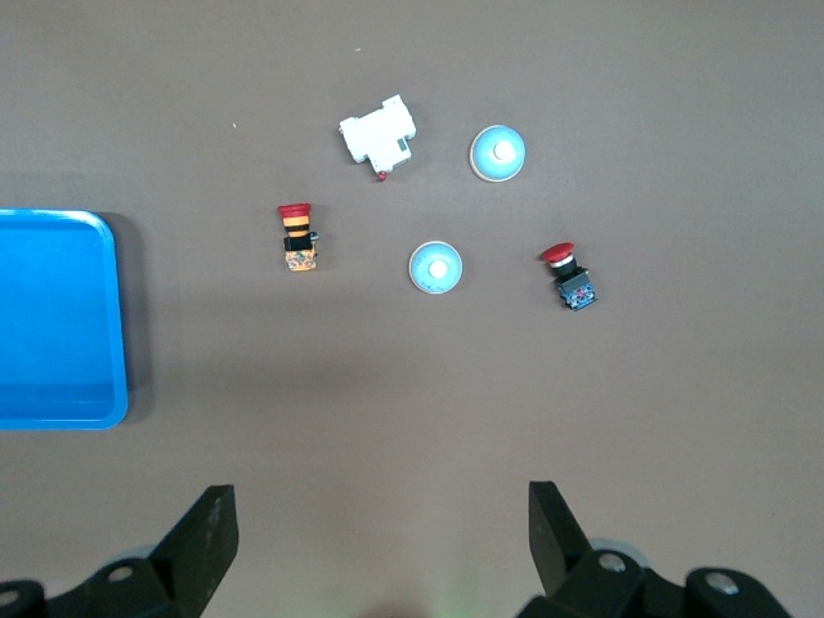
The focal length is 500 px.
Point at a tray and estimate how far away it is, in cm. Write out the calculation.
Location: (61, 334)
Edge pixels: (63, 211), (63, 429)
Span in pixels = 429 − 211 = 218 px
Physical span ≈ 26.0 cm
Distance from the camera = focal length × physical span / span in pixels = 500 × 26.0 / 218 = 59.6 cm
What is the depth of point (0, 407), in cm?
61.0
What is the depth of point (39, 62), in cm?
55.7
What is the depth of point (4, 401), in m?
0.616
